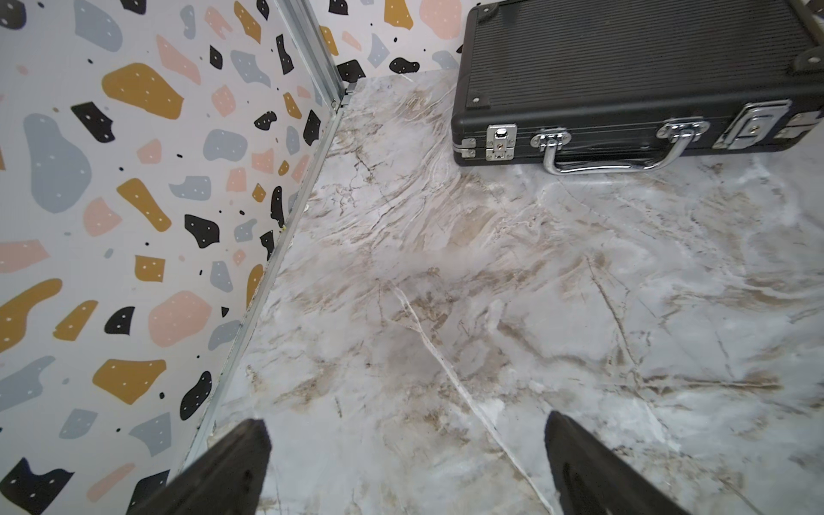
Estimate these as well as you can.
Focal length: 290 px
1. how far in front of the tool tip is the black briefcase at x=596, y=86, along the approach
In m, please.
0.24
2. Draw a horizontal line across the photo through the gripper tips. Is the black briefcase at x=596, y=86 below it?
no
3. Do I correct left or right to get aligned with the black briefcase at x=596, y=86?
right
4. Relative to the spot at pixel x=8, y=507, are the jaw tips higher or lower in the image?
higher
